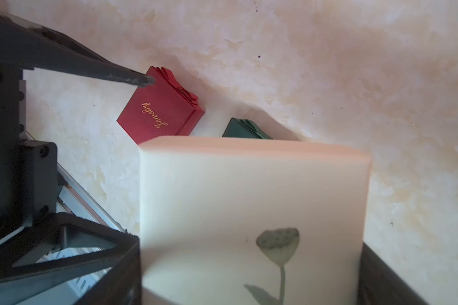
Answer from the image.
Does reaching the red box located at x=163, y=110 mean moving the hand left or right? left
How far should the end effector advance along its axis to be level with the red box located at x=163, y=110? 0.186 m
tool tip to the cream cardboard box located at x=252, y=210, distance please 0.034 m
